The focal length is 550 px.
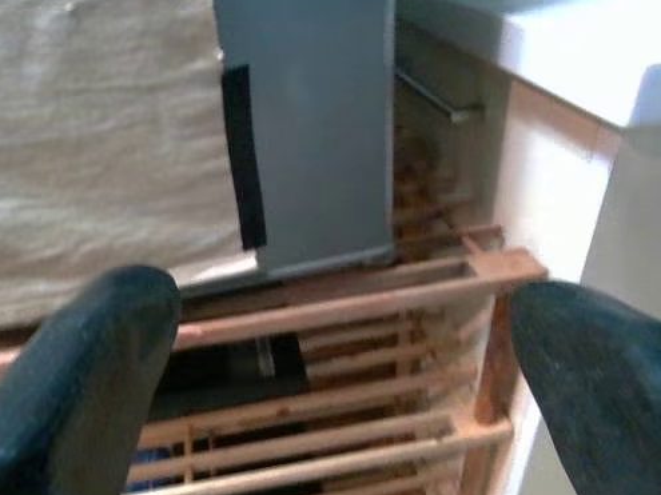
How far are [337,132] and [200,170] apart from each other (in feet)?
0.268

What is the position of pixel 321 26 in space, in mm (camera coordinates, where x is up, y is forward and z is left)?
(116, 283, 5)

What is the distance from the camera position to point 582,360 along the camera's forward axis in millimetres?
81

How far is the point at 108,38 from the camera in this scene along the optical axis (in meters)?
0.260

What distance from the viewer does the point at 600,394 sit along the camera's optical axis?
7.7 centimetres

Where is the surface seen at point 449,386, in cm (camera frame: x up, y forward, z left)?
(-13.2, 52.4, -11.2)

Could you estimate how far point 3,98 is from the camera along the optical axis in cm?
26.5

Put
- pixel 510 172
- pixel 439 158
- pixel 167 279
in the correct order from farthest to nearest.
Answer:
pixel 439 158 > pixel 510 172 > pixel 167 279

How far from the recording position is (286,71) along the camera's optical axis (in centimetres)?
29.1

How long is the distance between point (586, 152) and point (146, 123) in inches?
10.38

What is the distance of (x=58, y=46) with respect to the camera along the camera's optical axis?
0.258 meters

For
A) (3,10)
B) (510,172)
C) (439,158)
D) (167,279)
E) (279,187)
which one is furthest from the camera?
(439,158)

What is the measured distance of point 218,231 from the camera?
332 millimetres

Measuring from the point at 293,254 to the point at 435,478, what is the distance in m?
0.385

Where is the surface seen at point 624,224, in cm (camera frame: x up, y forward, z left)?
(1.4, 35.2, -18.5)

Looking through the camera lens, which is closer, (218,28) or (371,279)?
(218,28)

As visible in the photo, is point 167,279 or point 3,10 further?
point 3,10

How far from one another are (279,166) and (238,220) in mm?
43

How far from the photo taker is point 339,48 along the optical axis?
0.292 meters

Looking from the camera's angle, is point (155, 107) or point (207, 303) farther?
point (207, 303)

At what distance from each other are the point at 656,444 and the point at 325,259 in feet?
0.996

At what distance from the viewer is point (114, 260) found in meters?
0.325

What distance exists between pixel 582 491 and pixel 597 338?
2.5cm
